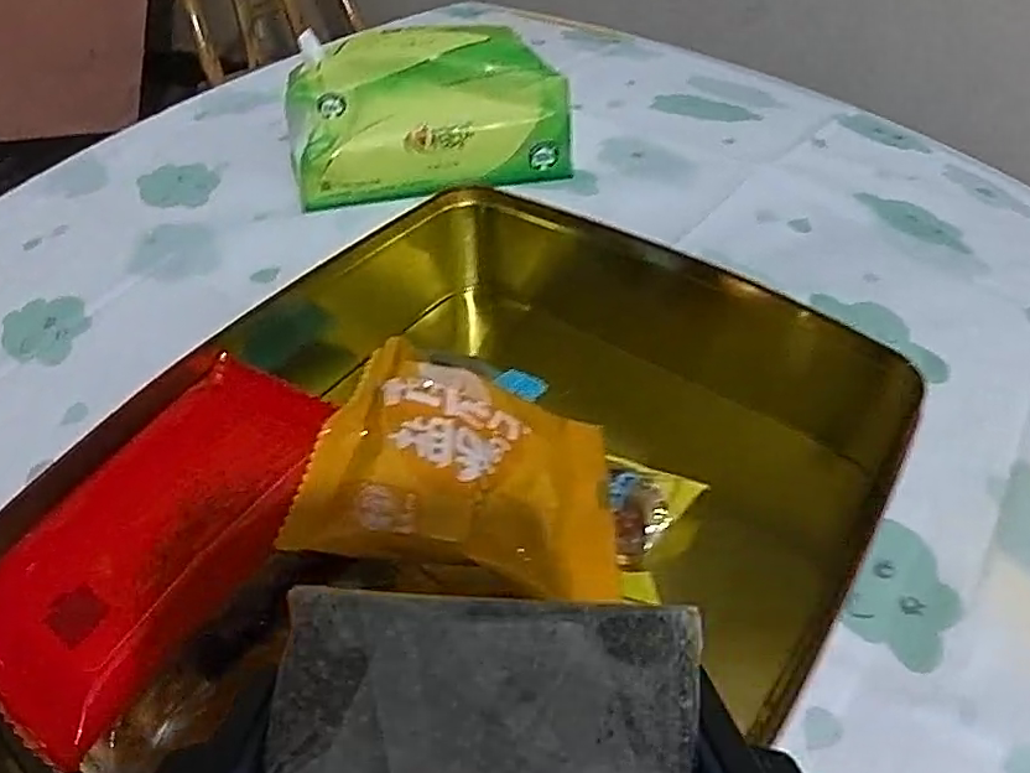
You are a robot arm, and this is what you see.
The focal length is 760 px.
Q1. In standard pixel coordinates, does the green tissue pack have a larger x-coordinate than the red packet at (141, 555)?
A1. yes

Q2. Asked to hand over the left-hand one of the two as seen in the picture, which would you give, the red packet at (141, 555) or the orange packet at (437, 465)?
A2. the red packet

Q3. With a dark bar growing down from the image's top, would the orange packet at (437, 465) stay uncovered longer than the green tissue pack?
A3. yes

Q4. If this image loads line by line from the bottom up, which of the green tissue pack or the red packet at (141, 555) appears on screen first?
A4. the red packet

